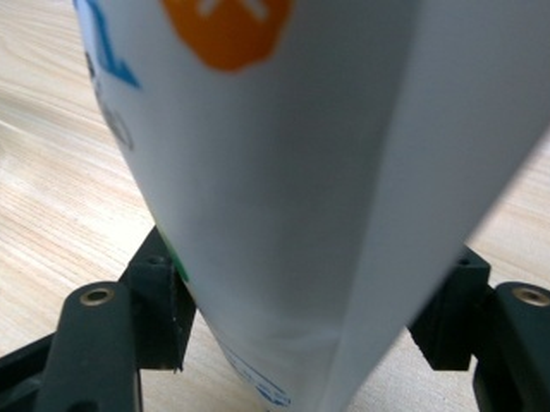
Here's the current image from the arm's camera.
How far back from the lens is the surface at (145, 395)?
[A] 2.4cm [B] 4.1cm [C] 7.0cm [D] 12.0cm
[D]

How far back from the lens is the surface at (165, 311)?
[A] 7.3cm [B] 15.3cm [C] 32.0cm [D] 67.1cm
[A]

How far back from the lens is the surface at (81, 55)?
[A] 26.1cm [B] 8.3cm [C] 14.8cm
[A]

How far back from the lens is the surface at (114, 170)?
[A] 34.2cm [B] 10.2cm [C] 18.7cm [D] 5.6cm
[C]

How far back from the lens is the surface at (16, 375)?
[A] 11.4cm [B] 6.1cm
[B]

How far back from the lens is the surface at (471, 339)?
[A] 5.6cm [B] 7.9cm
[B]

